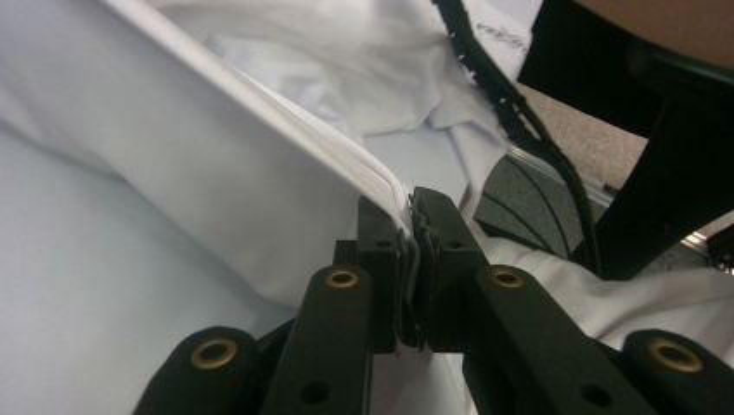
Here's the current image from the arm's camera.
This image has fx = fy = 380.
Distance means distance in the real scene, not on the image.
Operator: Calculate the distance from the spot at (96, 272) to the spot at (489, 94).
Robot: 215 mm
Operator: Find the depth of the spot at (89, 258).
Robot: 142 mm
Operator: How far back from the lens is the spot at (489, 94)?
Robot: 225 mm
Operator: Need to know the nearer one: the spot at (108, 185) or the spot at (523, 329).
Robot: The spot at (523, 329)
Operator: If I drew a straight line from the spot at (508, 203) to the spot at (651, 313), how long would it be?
Robot: 877 mm
Operator: Is the gap between the camera and the spot at (508, 203) smaller than 620 mm? Return a boolean.
Robot: False
